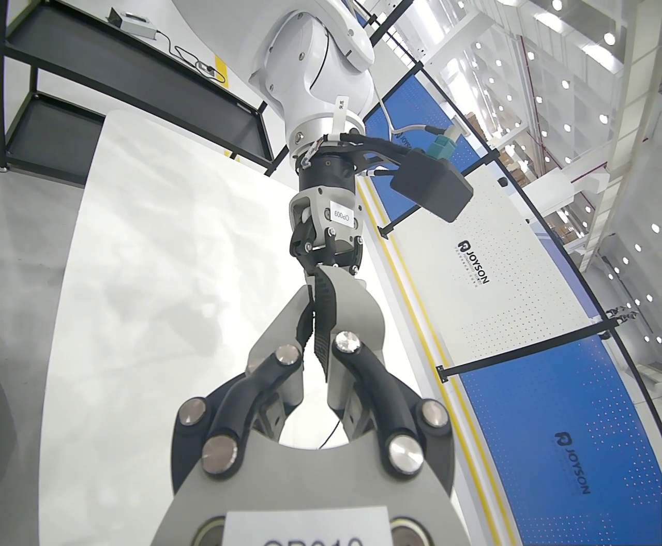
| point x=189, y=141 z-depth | 41.7 cm |
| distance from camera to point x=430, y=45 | 416.1 cm |
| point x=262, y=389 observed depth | 7.5 cm |
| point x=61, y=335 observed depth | 20.4 cm |
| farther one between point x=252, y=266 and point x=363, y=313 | point x=252, y=266 |
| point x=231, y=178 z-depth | 44.2 cm |
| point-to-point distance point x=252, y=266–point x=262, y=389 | 32.4 cm |
